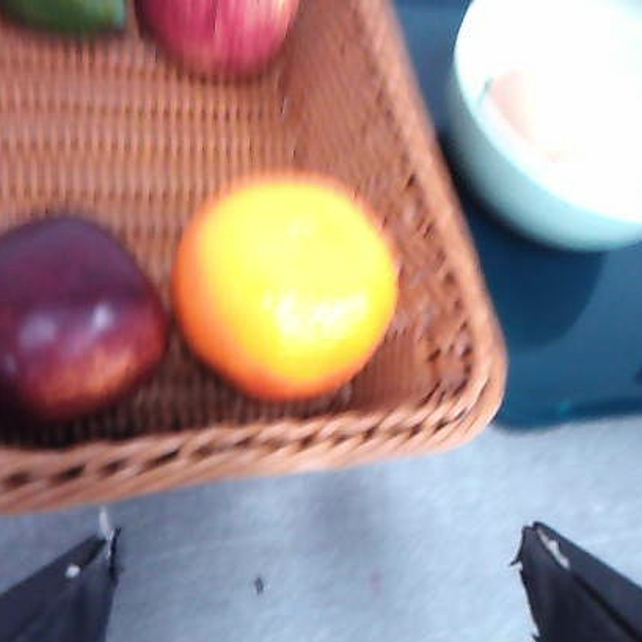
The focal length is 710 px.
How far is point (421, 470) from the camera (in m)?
0.28
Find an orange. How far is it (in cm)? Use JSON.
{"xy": [286, 266], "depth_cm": 22.2}
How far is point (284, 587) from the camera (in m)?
0.25
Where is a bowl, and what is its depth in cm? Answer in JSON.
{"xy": [639, 98], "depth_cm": 37.5}
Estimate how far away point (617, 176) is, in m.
0.37
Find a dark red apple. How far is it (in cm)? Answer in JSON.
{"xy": [49, 325], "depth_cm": 19.6}
